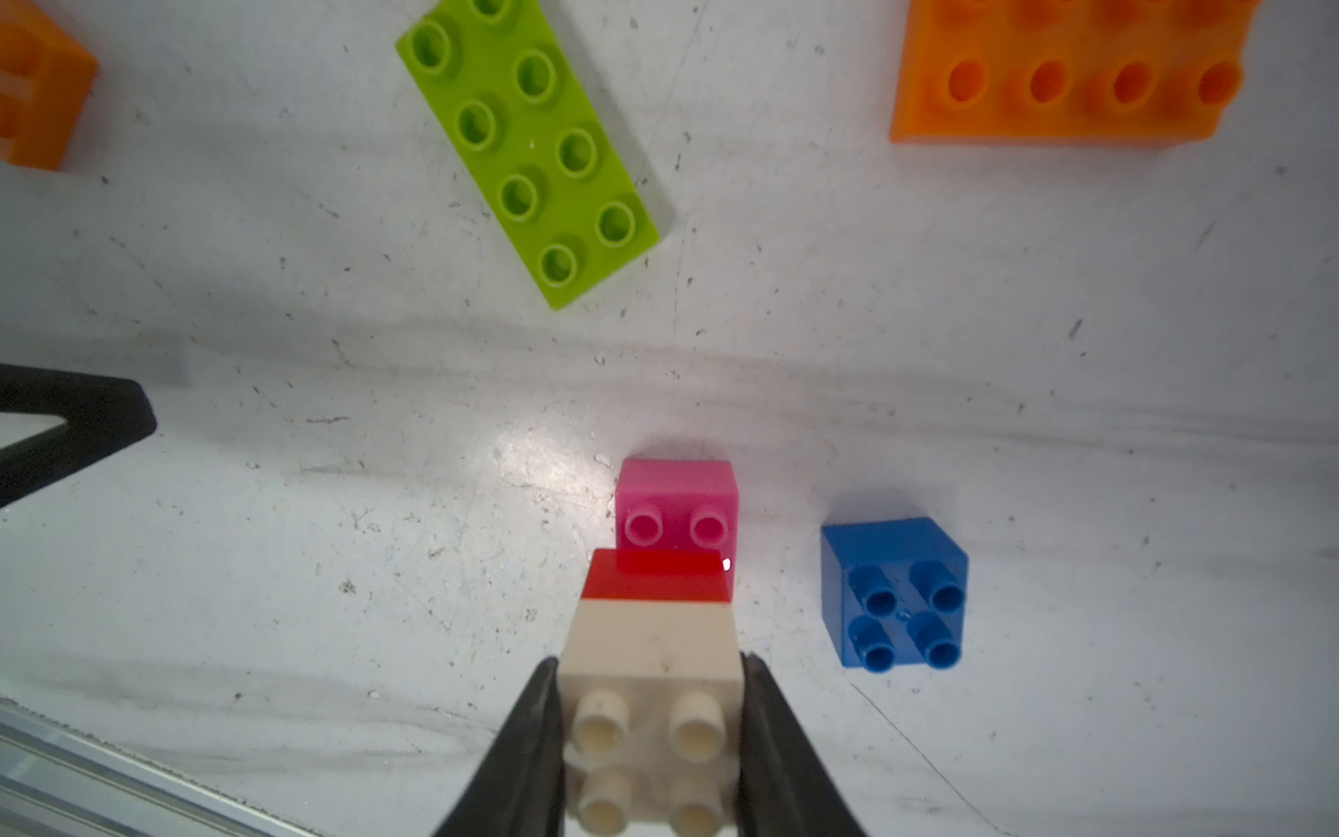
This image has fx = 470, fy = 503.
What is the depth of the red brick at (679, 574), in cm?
10.4
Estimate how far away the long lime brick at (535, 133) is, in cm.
10.5
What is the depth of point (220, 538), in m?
0.149
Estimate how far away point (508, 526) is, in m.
0.143
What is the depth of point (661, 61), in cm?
10.9
